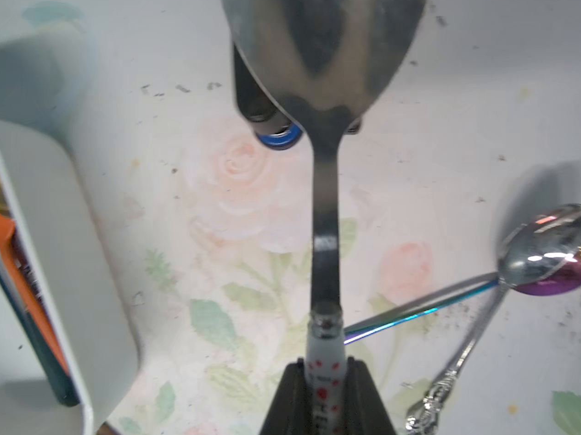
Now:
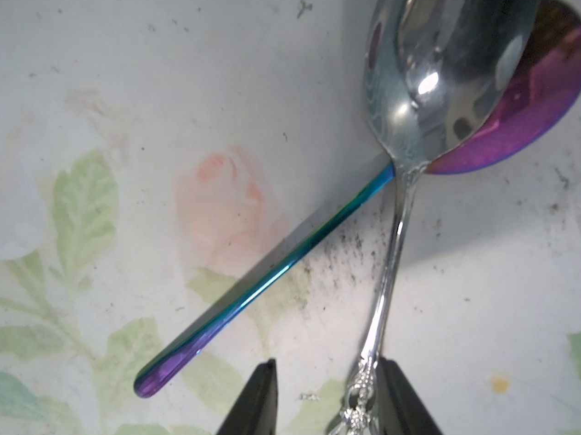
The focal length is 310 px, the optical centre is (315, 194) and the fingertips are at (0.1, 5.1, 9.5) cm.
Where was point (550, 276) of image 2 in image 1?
[551, 358]
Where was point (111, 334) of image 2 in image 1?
[308, 312]
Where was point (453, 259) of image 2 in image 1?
[509, 333]
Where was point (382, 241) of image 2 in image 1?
[478, 313]
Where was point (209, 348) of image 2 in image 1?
[363, 339]
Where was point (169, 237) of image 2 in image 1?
[370, 272]
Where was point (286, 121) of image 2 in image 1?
[453, 241]
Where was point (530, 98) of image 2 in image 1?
[569, 277]
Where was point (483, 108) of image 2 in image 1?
[548, 273]
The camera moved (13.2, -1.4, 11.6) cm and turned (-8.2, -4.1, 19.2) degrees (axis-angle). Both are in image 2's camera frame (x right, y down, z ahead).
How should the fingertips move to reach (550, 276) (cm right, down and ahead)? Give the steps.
In image 1: (551, 358)
Lens distortion: small, but non-square pixels can throw off triangulation
Estimated depth ≈ 11.5 cm
Right of the camera ≈ 8.7 cm
Down from the camera ≈ 2.8 cm
From the fingertips = (right, down, depth) - fingertips = (8.7, 2.8, 11.5) - (0.1, 5.1, 9.5) = (8.6, -2.3, 2.0) cm
Between the fingers? no
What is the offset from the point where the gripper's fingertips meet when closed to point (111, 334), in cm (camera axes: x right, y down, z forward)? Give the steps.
In image 1: (308, 312)
Lens distortion: small
Without the rotation = (308, 312) rotated by (8.2, 4.1, -19.2) degrees = (360, 257)
Shift in x = 360 - 111 = 249 px
Pixels from centre = 360 - 315 = 45 px
Depth = (focal length × move right - pixels from centre × move ahead) / shift = (310 × 13.2 - 45 × 11.6) / 249 = (4092 - 522) / 249 = 3570 / 249 = 14.3 cm
Right of the camera ≈ -9.5 cm
Down from the camera ≈ 6.0 cm
From the fingertips = (right, down, depth) - fingertips = (-9.5, 6.0, 14.3) - (0.1, 5.1, 9.5) = (-9.6, 0.9, 4.8) cm
Between the fingers? no
